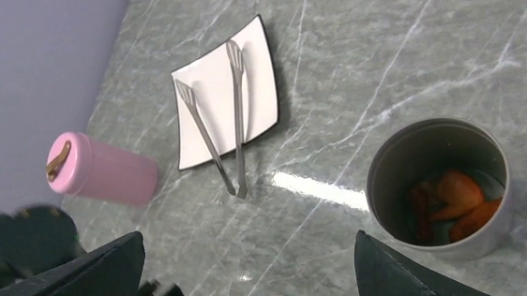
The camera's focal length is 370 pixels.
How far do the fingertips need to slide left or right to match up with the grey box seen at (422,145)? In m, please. right by 0.153
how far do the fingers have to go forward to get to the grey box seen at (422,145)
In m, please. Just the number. 0.170
